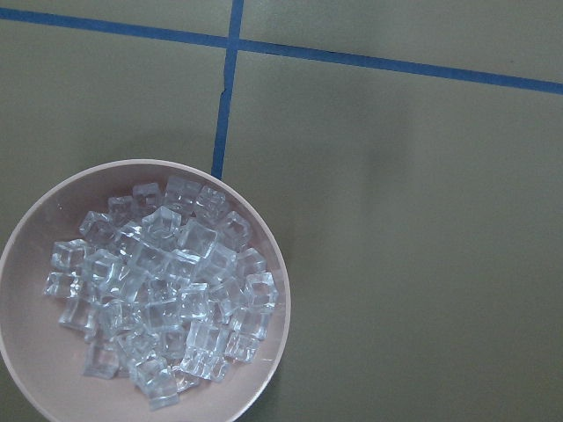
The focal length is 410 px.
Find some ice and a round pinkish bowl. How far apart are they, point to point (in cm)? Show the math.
Ice: pixel (180, 193), depth: about 31.5 cm
Round pinkish bowl: pixel (44, 352), depth: about 30.9 cm
Gap in the image plane: about 15.8 cm
Depth gap = 31.5 - 30.9 = 0.6 cm
Straight-line distance = sqrt(gap in the image plane^2 + depth gap^2) = sqrt(15.8^2 + 0.6^2) = 15.8 cm
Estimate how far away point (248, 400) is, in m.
0.288
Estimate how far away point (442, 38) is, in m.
0.385
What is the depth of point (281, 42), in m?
0.379
